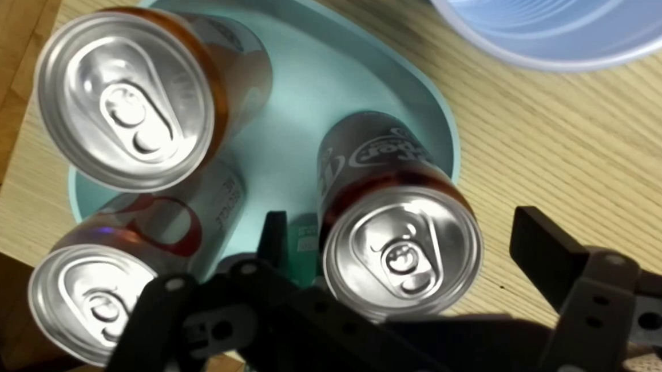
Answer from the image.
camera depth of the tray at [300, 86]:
22.7 cm
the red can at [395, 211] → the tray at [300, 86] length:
11.4 cm
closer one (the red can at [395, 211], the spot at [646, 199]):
the red can at [395, 211]
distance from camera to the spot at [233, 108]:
14.2 cm
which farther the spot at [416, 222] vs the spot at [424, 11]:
the spot at [424, 11]
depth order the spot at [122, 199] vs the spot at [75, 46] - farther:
the spot at [122, 199]
